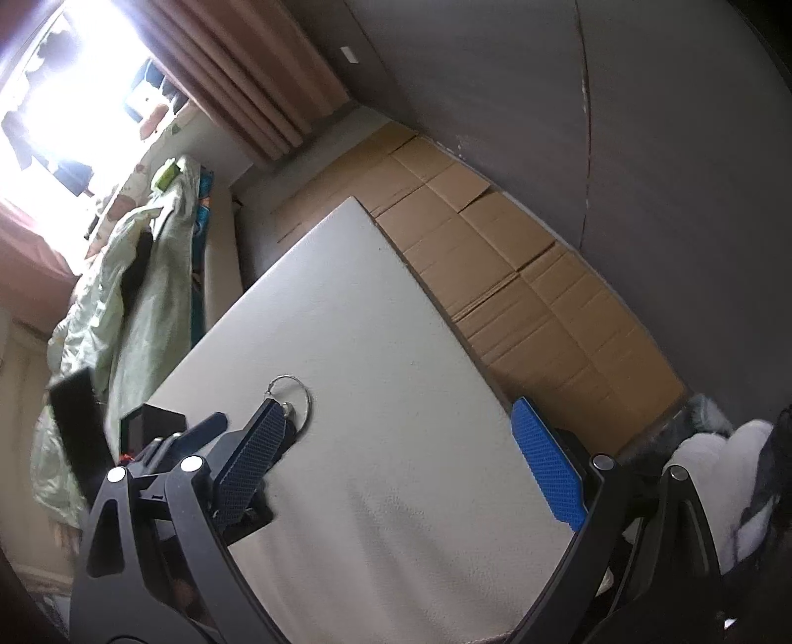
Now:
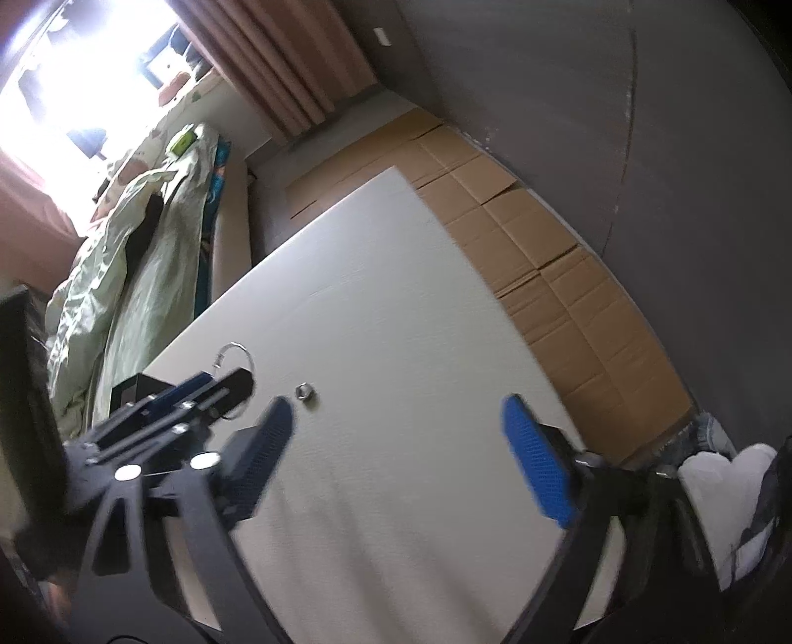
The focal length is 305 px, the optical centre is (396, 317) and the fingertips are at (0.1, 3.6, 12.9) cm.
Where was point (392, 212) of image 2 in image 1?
[351, 242]
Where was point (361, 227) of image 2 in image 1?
[327, 257]
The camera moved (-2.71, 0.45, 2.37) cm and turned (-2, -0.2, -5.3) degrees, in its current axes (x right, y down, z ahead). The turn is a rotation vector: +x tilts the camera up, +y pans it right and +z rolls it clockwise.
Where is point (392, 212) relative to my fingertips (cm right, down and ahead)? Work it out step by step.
Same point in image 1: (351, 242)
Lens distortion: small
Without the rotation = (351, 242) rotated by (2, 0.2, 5.3) degrees = (359, 227)
Parallax in x = 359 - 392 = -33 px
Pixels from centre = 359 - 396 = -37 px
Depth = (focal length × move right - pixels from centre × move ahead) / parallax = (305 × (-2.71) - (-37) × 2.37) / (-33) = (-826.55 - (-87.69)) / (-33) = -738.86 / (-33) = 22.4 cm
Right of the camera ≈ -0.3 cm
Down from the camera ≈ -8.0 cm
From the fingertips = (right, down, depth) - fingertips = (-0.3, -8.0, 22.4) - (0.1, 3.6, 12.9) = (-0.4, -11.6, 9.5) cm
If I closed now, would that point be between the fingertips? no
